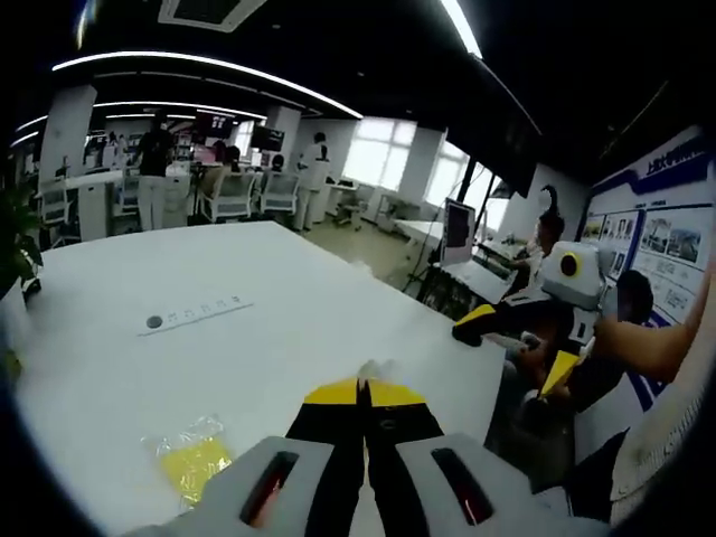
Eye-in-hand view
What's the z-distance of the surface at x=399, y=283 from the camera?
About 287.9 cm
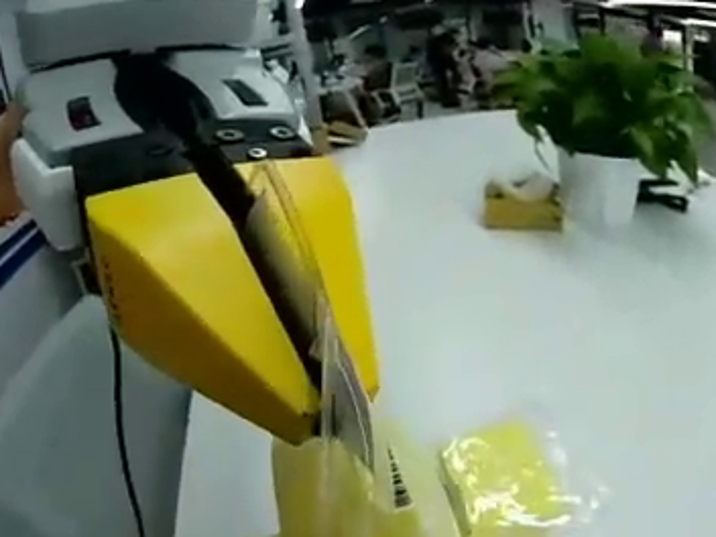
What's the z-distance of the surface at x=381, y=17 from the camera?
About 492.7 cm
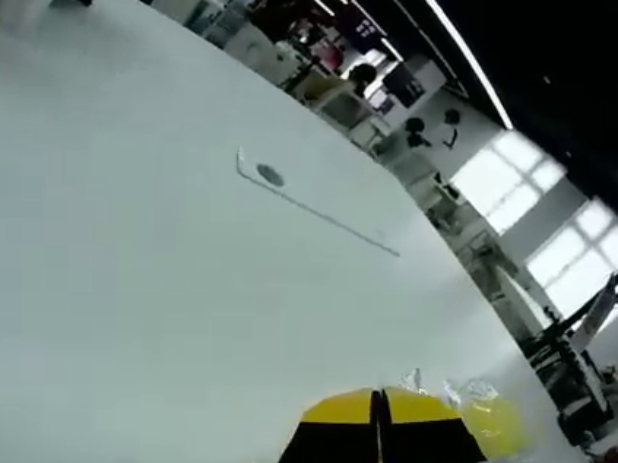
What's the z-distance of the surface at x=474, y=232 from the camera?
About 452.2 cm
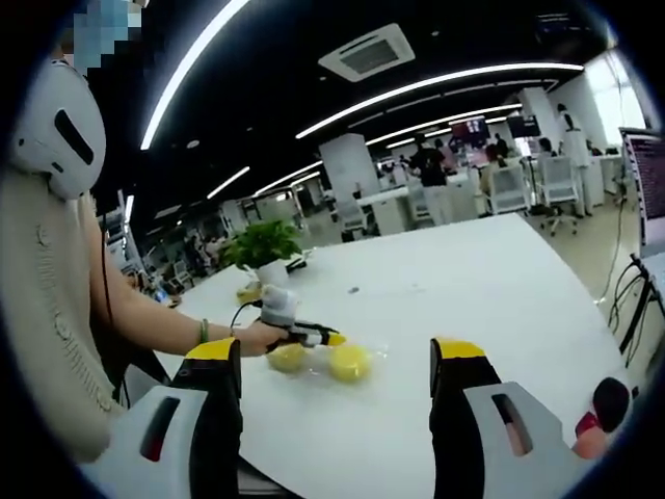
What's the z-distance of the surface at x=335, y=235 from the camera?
About 492.4 cm
